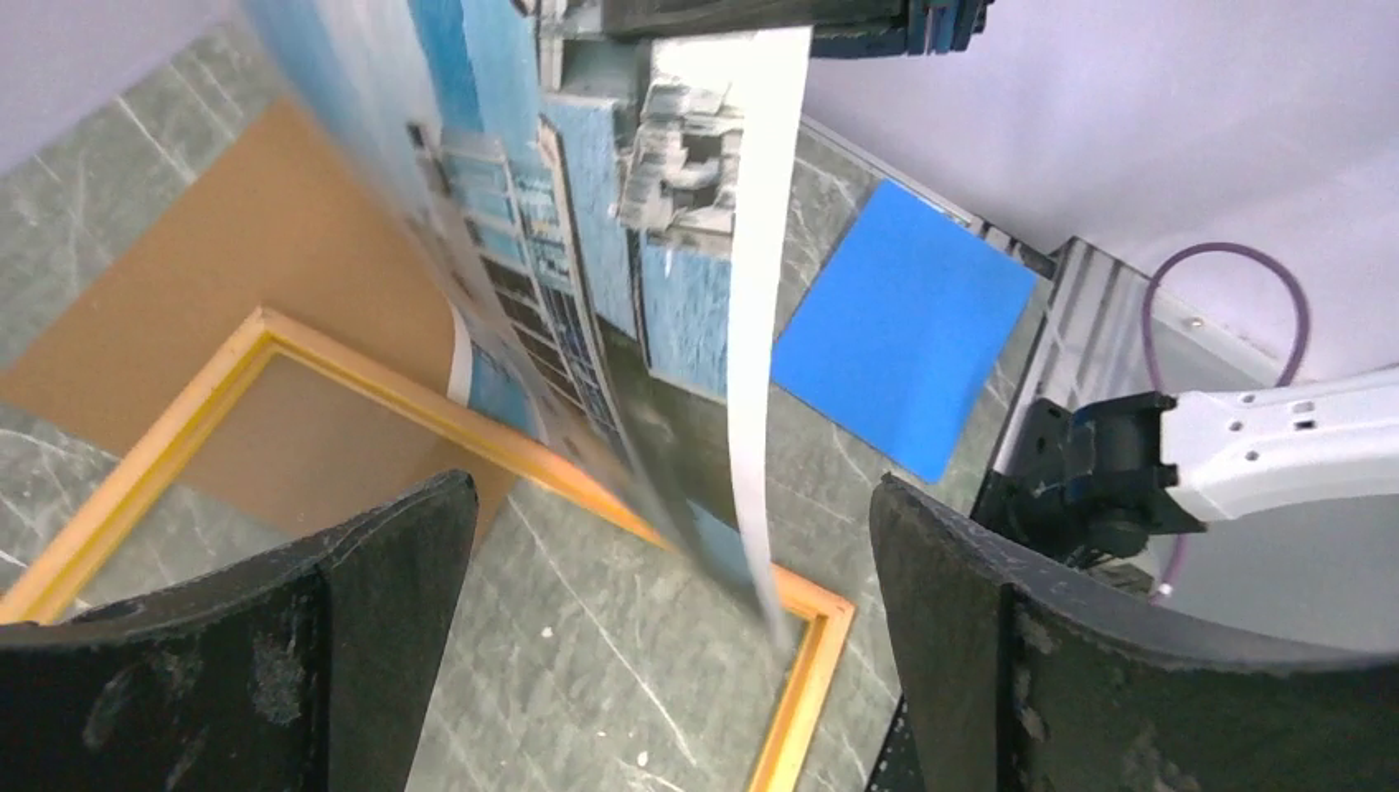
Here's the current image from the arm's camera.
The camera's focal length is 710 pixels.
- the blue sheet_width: 160 millimetres
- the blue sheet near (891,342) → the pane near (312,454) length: 429 millimetres
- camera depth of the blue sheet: 576 millimetres
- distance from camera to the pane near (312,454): 452 millimetres
